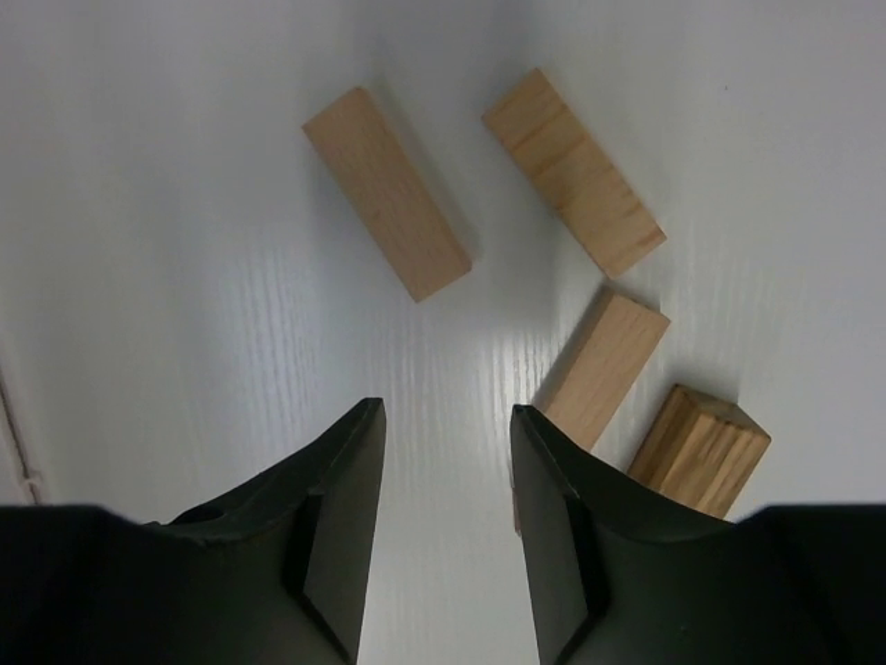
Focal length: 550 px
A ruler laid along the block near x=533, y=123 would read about 0.073m.
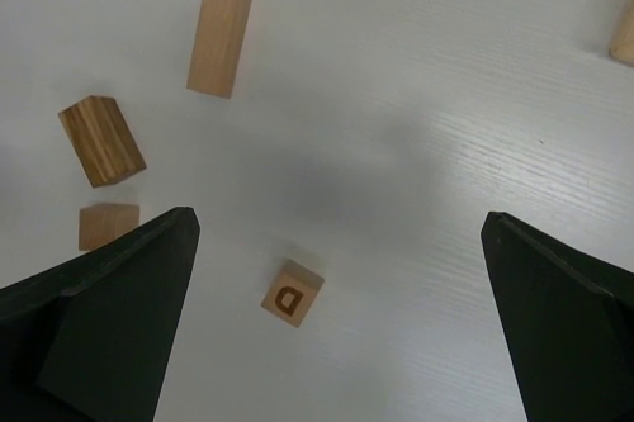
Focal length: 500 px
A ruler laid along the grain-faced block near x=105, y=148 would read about 0.061m.
